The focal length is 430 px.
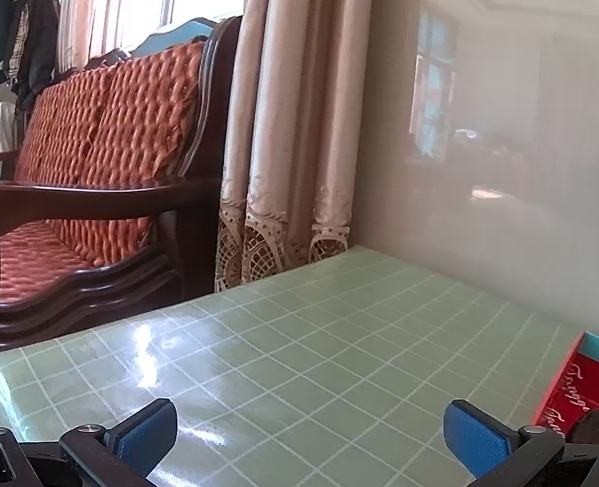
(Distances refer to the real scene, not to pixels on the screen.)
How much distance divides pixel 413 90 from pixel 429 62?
0.171ft

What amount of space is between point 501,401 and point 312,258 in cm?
42.1

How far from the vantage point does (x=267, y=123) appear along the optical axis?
59.8 centimetres

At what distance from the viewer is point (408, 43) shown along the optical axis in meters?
0.600

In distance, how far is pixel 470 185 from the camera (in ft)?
1.857

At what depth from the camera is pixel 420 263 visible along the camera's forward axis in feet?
2.082

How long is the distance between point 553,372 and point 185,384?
0.320m

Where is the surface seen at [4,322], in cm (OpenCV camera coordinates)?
(-43.8, 10.0, 51.5)

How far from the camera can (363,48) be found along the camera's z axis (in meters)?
0.589

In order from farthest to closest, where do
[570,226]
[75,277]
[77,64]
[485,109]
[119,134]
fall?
1. [77,64]
2. [119,134]
3. [75,277]
4. [485,109]
5. [570,226]

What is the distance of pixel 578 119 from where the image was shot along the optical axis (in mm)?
447

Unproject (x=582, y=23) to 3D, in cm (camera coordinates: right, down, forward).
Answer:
(36.2, -30.6, 41.6)

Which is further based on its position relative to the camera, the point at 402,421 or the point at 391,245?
the point at 391,245

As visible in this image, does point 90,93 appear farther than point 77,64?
No

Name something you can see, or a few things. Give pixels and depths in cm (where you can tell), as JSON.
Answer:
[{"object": "curtain", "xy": [295, 134], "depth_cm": 62.9}, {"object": "wooden armchair", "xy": [43, 226]}]

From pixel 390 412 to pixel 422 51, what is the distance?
53.1 cm

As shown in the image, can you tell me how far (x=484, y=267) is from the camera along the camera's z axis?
0.564 m

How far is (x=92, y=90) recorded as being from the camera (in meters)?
1.089
